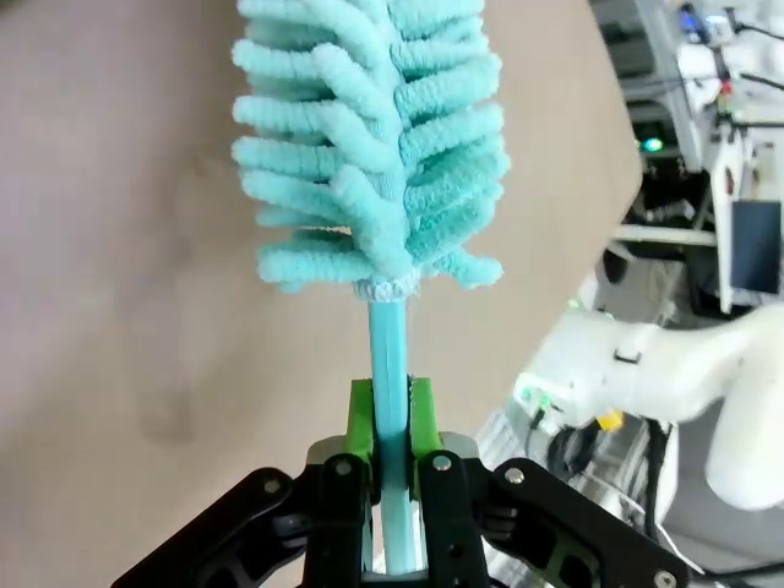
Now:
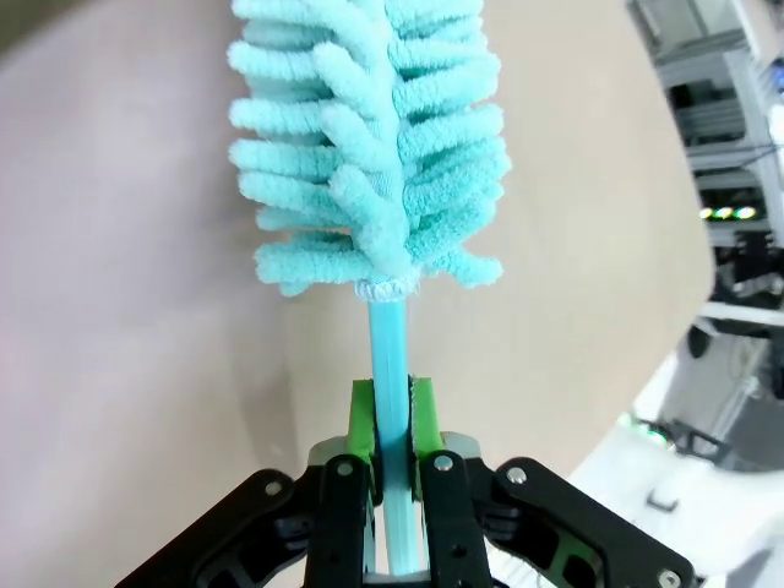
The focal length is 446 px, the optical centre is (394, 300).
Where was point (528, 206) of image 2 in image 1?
[514, 103]
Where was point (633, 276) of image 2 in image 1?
[585, 164]
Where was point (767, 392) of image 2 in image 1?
[685, 315]
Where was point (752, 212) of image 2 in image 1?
[660, 143]
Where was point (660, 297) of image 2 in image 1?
[605, 183]
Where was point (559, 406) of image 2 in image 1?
[545, 259]
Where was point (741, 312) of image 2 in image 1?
[657, 234]
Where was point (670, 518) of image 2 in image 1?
[637, 369]
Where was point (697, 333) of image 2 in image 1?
[613, 258]
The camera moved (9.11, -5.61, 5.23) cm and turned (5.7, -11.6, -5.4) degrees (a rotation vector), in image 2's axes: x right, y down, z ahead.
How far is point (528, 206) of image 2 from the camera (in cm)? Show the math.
Match in image 1: (514, 103)
Lens distortion: too large to triangulate
Depth by eye ≈ 25.4 cm
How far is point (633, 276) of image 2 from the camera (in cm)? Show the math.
Match in image 1: (585, 164)
Lens distortion: too large to triangulate
Depth by eye ≈ 30.8 cm
